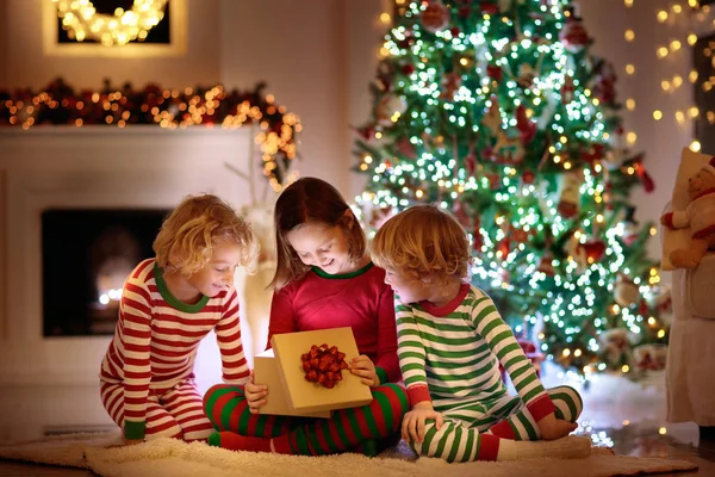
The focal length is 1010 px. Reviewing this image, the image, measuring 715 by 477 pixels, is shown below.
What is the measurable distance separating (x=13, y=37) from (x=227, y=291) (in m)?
3.00

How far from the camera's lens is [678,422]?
305 centimetres

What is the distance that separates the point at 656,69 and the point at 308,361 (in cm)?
331

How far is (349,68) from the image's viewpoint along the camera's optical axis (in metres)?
5.05

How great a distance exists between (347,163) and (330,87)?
15.8 inches

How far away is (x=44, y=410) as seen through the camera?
3.71 metres

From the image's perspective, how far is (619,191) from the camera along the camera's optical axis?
4.39 meters

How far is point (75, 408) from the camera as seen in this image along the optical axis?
147 inches

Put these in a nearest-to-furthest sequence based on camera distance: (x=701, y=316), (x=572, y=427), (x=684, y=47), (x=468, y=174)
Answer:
(x=572, y=427) → (x=701, y=316) → (x=468, y=174) → (x=684, y=47)

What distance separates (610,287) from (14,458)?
2614 mm

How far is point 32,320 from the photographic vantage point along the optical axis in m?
4.81

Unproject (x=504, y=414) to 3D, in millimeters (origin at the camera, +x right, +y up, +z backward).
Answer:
(363, -434, -2492)

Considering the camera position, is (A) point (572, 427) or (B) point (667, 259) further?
(B) point (667, 259)

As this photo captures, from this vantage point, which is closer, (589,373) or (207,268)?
(207,268)

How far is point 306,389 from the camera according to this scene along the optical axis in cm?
229

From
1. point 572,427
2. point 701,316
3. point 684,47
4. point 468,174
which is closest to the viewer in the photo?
point 572,427

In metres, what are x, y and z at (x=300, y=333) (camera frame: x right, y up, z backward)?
(-0.13, -0.22, -2.39)

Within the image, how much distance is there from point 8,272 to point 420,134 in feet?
6.89

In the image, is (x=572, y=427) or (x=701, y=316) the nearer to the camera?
(x=572, y=427)

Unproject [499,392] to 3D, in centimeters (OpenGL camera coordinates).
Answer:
(36, -39, -253)

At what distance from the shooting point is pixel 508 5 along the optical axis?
421 centimetres

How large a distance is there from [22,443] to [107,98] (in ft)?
7.92

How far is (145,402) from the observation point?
2592 mm
